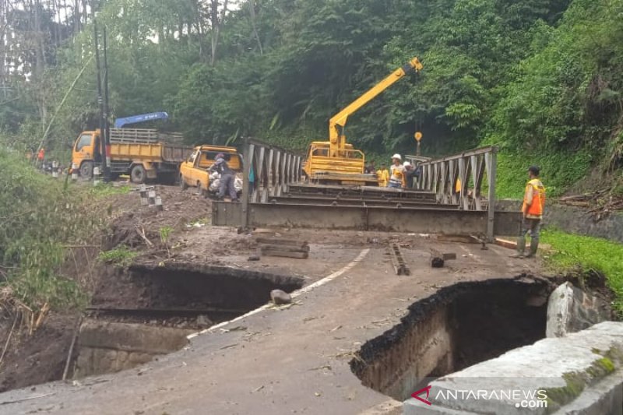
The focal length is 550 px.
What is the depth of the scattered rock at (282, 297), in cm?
531.6
